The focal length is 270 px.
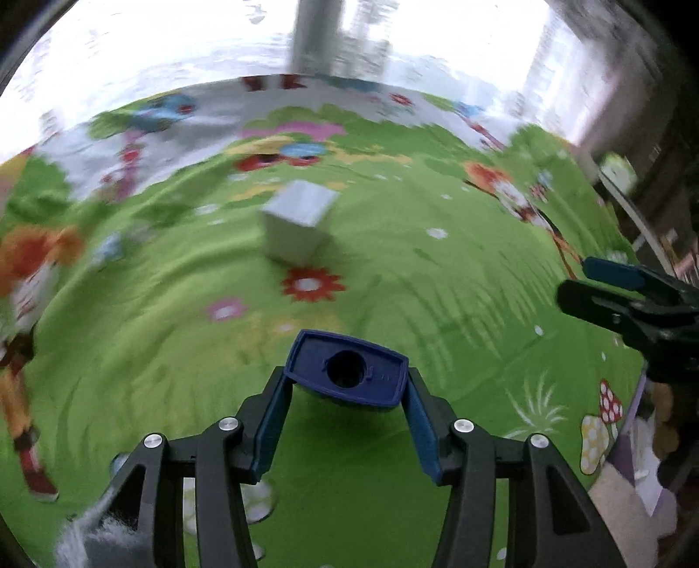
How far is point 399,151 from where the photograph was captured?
319mm

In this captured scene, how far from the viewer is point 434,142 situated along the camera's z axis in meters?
0.358

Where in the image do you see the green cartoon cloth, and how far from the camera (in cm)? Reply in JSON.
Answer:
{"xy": [437, 279], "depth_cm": 19.4}

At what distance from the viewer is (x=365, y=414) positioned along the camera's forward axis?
0.134m

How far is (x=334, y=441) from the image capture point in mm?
124

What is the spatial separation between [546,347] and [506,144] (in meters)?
0.412

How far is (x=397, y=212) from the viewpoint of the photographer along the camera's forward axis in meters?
0.233

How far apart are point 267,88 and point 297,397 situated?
1.379ft

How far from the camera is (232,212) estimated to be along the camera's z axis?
0.203 m

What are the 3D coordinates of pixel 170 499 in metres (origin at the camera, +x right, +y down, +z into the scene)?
(-0.049, 0.055, 0.048)

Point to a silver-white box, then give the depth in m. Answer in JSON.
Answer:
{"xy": [302, 223], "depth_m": 0.149}

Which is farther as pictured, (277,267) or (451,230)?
(451,230)

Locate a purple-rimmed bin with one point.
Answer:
(646,485)

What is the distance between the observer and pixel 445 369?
0.510 feet

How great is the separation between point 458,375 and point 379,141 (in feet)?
1.051

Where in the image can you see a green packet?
[616,168]

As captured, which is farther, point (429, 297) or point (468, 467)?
point (429, 297)

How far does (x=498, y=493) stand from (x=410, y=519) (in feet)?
0.196

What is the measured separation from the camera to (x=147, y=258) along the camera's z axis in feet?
0.535

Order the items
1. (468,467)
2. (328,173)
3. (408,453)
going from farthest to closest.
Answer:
(328,173) → (408,453) → (468,467)

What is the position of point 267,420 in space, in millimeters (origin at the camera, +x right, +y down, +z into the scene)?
(-25, 39, 80)
